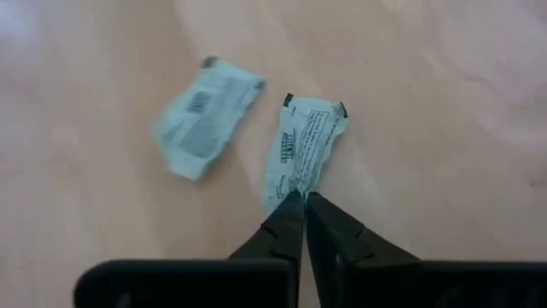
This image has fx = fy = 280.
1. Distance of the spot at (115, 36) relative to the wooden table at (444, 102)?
About 176 millimetres, straight-line.
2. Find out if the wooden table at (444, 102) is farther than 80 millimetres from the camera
yep
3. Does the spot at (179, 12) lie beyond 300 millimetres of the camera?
nope
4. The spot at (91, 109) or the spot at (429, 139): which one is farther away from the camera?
The spot at (91, 109) is the farther one.
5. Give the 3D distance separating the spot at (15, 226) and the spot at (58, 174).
I'd say 31 millimetres.
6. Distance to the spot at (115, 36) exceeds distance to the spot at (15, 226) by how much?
It's 24 millimetres farther away.
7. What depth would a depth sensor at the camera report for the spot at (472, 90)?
It's roughly 115 millimetres from the lens.
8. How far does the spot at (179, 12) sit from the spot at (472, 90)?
roughly 153 millimetres
